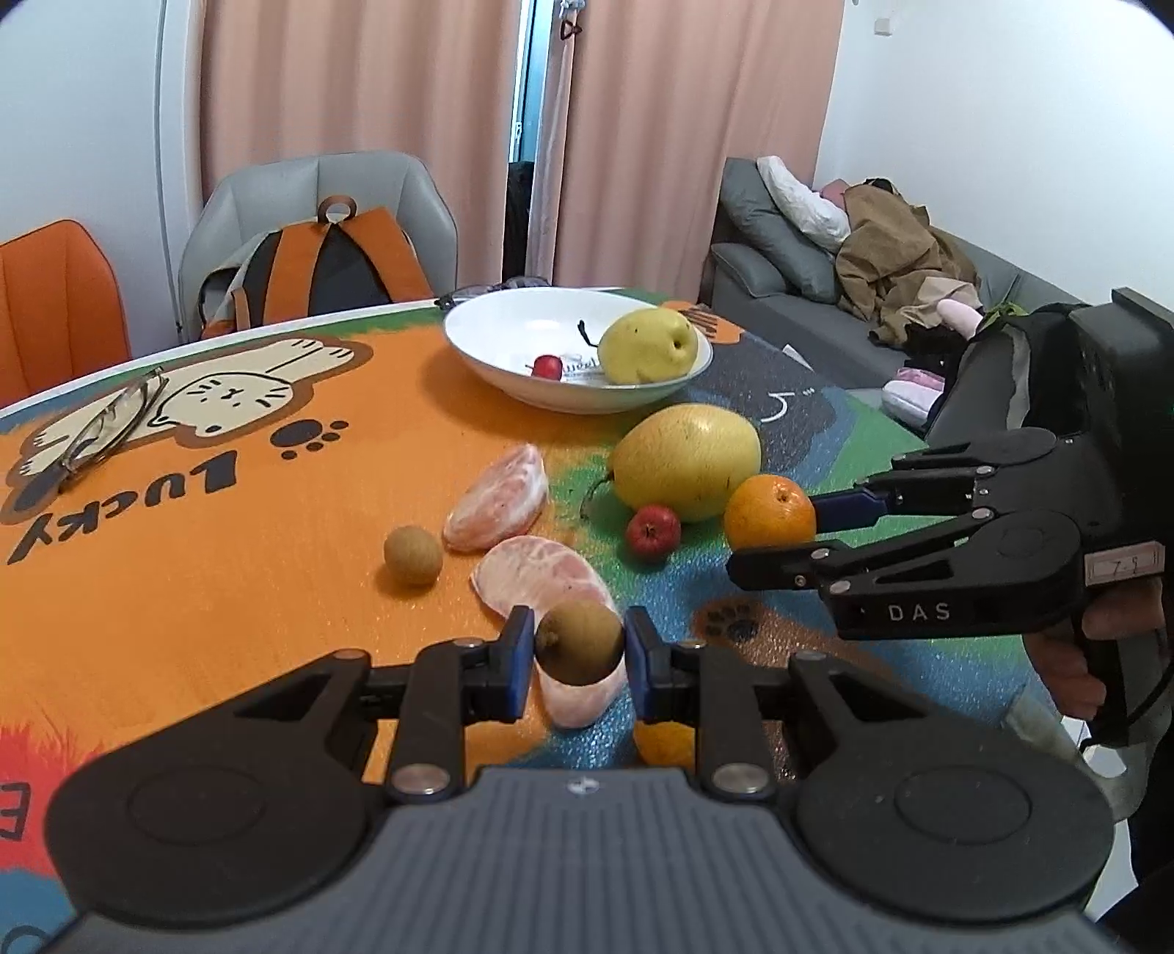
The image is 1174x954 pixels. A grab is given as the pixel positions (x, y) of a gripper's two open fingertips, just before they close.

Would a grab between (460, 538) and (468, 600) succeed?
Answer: No

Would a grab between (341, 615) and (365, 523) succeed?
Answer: No

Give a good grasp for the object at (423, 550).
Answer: [[415, 619], [429, 525]]

